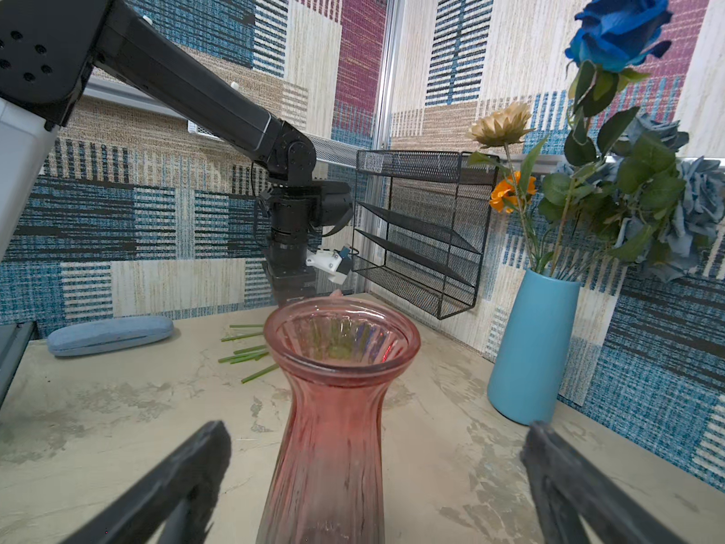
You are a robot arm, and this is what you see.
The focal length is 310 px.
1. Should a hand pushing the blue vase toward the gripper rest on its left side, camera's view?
no
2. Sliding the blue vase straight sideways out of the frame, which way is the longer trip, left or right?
left
